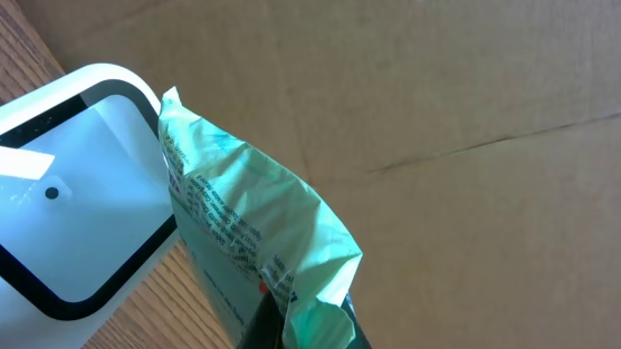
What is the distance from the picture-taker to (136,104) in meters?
0.162

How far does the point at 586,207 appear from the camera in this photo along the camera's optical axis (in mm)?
265

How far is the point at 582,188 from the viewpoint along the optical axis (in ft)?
0.844

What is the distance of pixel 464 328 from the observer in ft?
1.143

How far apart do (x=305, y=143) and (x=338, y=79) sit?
5.3 cm

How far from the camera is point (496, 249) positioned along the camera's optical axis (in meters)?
0.295

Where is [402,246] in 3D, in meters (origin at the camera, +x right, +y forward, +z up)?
(0.078, 0.307, -0.061)

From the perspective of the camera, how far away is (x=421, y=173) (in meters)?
0.268

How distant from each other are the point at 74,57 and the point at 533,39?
0.290 metres

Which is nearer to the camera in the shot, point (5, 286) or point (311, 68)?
point (5, 286)

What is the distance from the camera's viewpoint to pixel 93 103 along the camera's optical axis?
14.9 cm

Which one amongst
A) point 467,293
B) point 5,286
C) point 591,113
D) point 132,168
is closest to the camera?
point 5,286

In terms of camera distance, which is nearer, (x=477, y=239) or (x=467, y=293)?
(x=477, y=239)

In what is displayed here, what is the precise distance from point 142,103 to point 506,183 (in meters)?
0.244

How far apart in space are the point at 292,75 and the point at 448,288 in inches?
9.10

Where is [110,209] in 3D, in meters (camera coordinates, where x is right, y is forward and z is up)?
(-0.087, 0.155, -0.015)

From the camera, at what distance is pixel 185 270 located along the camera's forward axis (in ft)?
0.950

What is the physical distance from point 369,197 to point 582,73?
0.157 meters

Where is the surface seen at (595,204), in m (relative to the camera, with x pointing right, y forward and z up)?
(0.206, 0.262, -0.022)

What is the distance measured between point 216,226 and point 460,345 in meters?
0.356

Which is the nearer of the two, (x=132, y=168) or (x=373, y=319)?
(x=132, y=168)

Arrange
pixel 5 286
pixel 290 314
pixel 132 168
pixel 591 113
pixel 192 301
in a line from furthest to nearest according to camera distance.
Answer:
pixel 192 301, pixel 591 113, pixel 132 168, pixel 5 286, pixel 290 314

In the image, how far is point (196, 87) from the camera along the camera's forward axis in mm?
250
